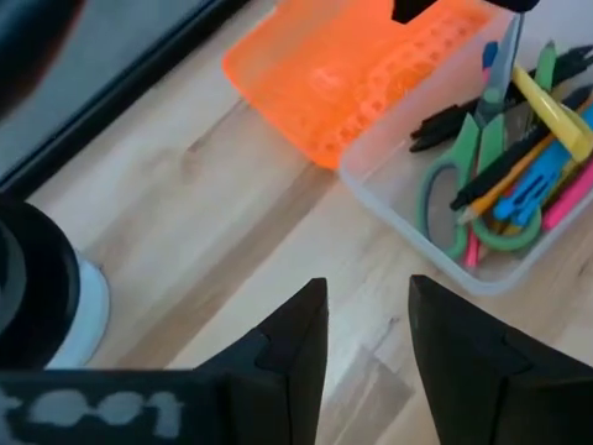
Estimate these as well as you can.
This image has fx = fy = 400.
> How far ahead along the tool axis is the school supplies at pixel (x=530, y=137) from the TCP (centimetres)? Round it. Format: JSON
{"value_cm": 15}
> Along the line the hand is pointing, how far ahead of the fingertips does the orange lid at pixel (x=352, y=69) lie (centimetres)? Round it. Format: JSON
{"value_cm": 27}
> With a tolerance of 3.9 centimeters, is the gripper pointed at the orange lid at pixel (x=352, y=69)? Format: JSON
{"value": false}
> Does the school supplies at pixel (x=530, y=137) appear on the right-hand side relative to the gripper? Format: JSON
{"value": true}
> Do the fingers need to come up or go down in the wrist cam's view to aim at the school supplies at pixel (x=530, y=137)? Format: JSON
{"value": "up"}
